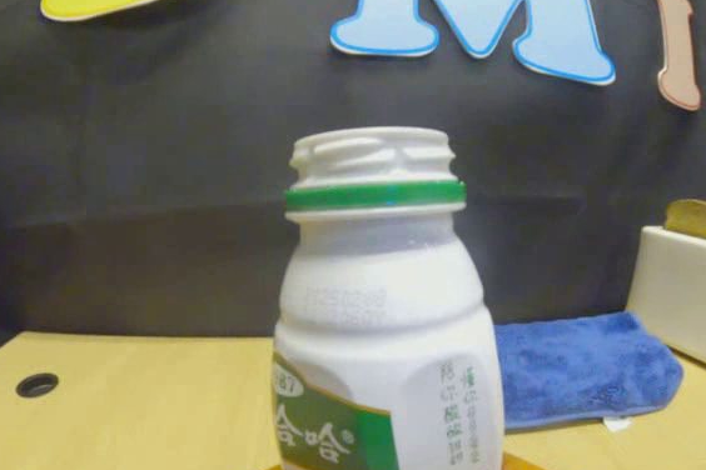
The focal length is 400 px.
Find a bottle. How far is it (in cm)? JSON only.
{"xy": [389, 389], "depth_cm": 7.2}
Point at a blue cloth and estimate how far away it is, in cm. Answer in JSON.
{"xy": [583, 366], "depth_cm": 32.8}
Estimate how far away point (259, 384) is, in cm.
35.0
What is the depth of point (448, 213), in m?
0.08
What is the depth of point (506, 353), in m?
0.35
